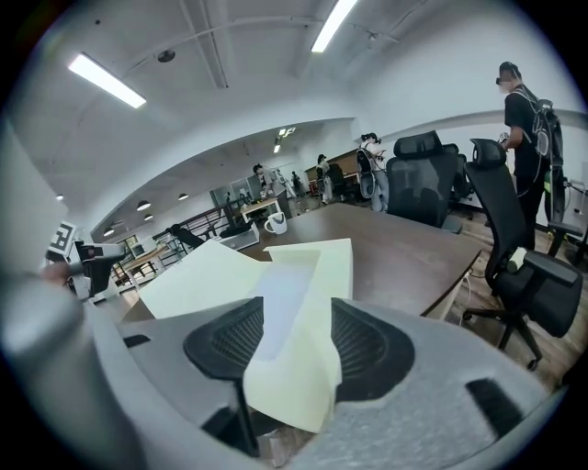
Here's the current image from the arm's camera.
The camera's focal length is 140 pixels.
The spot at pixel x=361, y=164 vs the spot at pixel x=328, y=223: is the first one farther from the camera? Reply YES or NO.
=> YES
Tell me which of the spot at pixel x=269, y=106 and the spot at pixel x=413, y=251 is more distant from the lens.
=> the spot at pixel x=269, y=106
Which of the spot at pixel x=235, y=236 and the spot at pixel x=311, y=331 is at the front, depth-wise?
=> the spot at pixel x=311, y=331
